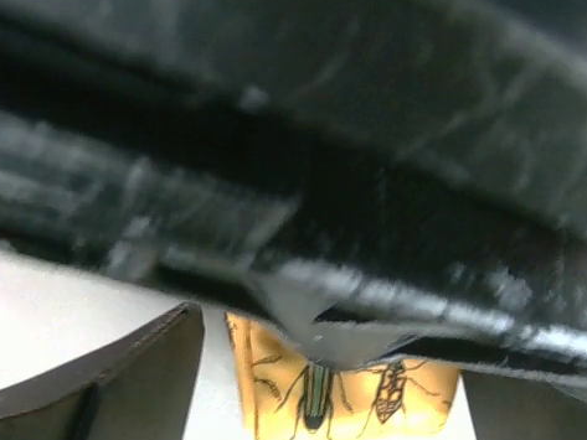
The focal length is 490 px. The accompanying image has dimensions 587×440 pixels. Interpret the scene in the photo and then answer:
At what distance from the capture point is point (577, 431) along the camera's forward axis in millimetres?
71

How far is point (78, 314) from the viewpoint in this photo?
0.539ft

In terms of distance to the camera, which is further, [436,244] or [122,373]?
[122,373]

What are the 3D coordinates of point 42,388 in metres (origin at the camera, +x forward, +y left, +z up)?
(0.084, 0.043, -0.029)

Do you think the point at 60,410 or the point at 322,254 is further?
the point at 60,410

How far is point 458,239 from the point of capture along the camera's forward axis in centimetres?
4.7

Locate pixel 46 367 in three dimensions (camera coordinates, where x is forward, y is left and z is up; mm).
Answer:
(170, 86, -52)

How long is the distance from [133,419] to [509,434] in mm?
80

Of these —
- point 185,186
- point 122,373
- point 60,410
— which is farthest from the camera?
point 122,373

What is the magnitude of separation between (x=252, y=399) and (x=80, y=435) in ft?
0.20

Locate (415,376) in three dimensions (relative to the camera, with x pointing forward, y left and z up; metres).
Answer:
(0.137, -0.036, -0.046)

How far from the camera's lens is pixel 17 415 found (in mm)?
67

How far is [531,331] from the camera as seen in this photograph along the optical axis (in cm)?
4.7

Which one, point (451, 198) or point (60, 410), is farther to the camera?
point (60, 410)

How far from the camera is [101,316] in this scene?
0.16m

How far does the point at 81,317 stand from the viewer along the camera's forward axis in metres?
0.16

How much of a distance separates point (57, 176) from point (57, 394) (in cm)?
6.1

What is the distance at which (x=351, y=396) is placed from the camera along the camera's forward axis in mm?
132

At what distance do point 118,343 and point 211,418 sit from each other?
2.80 inches

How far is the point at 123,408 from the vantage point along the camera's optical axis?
0.10m

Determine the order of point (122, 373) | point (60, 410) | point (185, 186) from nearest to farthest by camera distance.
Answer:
1. point (185, 186)
2. point (60, 410)
3. point (122, 373)

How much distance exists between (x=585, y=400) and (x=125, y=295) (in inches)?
5.31

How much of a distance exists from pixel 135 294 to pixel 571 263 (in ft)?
0.45
